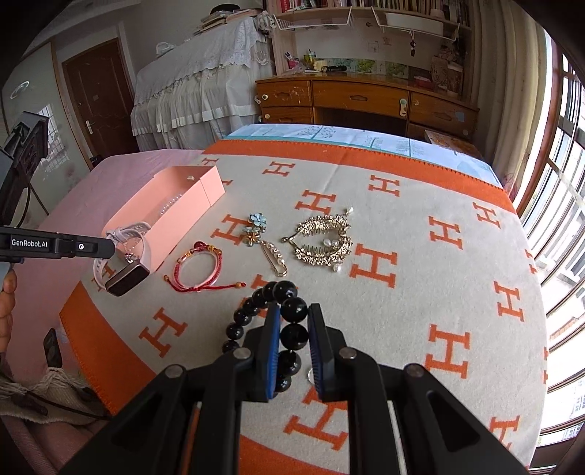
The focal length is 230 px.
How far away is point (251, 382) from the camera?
66 millimetres

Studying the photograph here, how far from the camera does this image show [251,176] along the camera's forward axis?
0.35 m

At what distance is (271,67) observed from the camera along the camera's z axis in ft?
3.63

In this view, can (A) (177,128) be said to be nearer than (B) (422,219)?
No

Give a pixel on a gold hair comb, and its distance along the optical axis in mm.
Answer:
(322, 238), 245 mm

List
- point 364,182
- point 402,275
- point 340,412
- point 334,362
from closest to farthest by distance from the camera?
point 334,362 → point 340,412 → point 402,275 → point 364,182

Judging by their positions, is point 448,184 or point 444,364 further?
point 448,184

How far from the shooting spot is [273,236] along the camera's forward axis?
25.5 centimetres

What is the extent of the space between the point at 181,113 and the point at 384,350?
1745mm

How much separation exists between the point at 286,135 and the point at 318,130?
7.7cm

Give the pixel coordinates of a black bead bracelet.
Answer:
(256, 303)

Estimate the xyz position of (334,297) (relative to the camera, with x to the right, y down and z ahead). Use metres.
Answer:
(0.037, 0.042, 0.197)

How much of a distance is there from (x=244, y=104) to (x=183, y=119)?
499mm

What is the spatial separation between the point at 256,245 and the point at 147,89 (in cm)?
224.4

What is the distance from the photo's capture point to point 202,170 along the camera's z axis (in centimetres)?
31.0

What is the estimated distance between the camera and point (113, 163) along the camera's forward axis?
1.05 m

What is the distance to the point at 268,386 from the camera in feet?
0.21

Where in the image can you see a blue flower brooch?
(257, 225)

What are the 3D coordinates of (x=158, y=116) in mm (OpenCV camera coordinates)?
(-1094, -1096, 1321)

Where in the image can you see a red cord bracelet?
(199, 263)

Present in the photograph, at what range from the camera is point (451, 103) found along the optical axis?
0.64 metres

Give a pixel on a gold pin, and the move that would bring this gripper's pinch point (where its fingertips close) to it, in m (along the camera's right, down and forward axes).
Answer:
(276, 258), offset (-0.018, -0.030, 0.099)

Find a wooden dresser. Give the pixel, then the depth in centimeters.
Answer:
(358,101), 87.2 centimeters
